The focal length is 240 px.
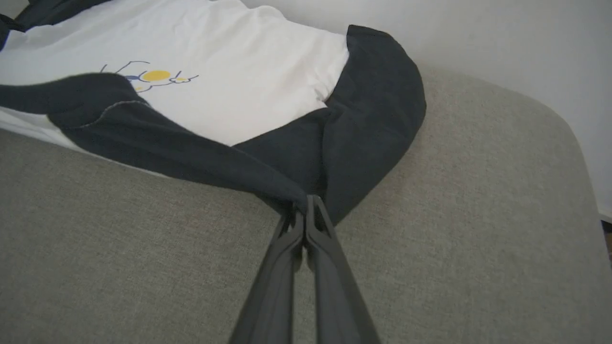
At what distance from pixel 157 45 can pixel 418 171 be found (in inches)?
12.87

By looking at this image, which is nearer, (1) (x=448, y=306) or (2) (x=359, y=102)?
(1) (x=448, y=306)

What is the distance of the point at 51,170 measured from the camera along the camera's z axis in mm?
198

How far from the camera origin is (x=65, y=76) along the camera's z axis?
0.785ft

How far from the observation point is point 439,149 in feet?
0.812

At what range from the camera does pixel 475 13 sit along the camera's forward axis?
1.137 ft

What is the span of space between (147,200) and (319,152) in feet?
0.492

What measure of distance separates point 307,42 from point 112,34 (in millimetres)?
244

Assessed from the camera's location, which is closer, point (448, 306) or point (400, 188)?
point (448, 306)

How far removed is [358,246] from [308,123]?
0.120 meters

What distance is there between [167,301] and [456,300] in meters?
0.218

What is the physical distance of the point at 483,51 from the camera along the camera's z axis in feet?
1.272

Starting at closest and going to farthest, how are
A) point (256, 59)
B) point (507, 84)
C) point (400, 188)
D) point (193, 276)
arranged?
point (193, 276)
point (400, 188)
point (256, 59)
point (507, 84)

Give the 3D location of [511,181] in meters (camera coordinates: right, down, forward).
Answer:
(0.216, 0.010, 0.241)

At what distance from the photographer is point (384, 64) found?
0.959 feet

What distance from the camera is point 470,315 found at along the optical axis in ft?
0.586

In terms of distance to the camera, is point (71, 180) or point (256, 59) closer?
point (71, 180)

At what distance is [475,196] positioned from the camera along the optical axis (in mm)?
226

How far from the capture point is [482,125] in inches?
10.86

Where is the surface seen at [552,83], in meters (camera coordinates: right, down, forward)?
(0.428, -0.152, 0.386)

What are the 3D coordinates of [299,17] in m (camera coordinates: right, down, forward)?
(-0.010, -0.296, 0.450)

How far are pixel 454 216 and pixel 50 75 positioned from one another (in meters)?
0.435

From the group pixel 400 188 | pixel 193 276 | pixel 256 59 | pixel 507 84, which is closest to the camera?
pixel 193 276
